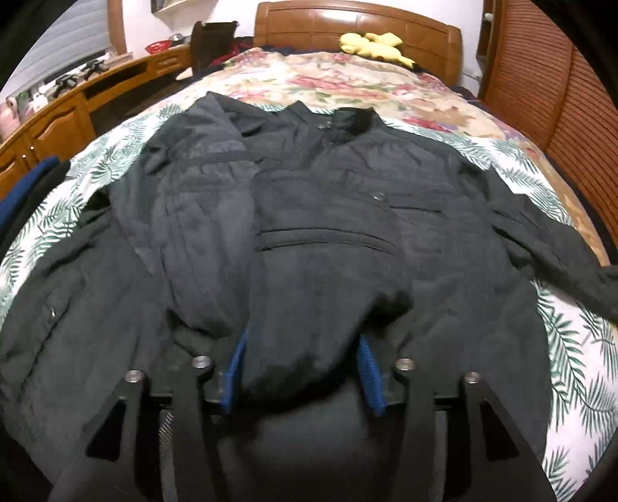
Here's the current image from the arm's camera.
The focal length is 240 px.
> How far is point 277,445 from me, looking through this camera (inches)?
3.4 in
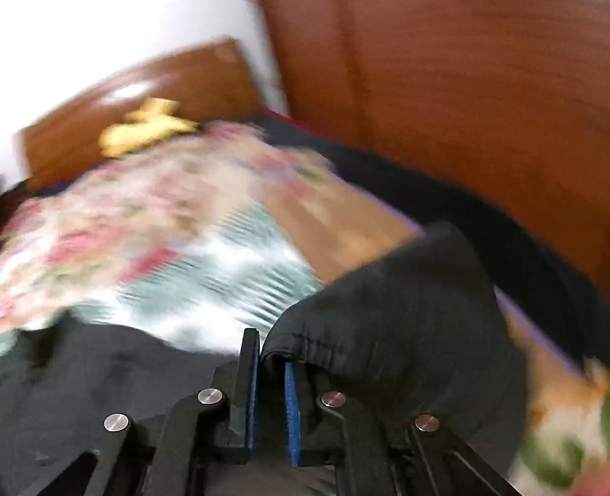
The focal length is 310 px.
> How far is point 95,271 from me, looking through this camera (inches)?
22.0 in
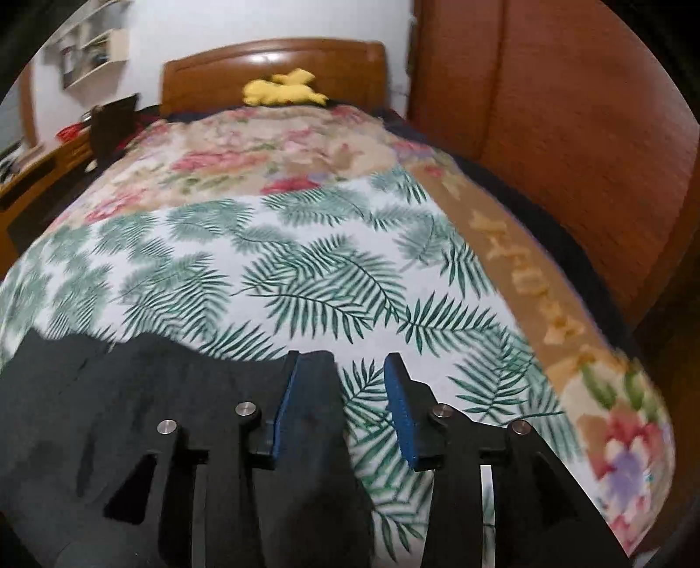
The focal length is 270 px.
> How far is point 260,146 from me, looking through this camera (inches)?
32.2 in
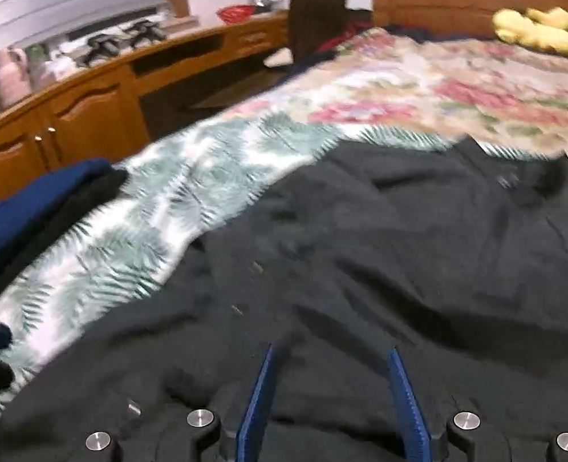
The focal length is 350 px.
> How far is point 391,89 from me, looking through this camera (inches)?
32.6 in
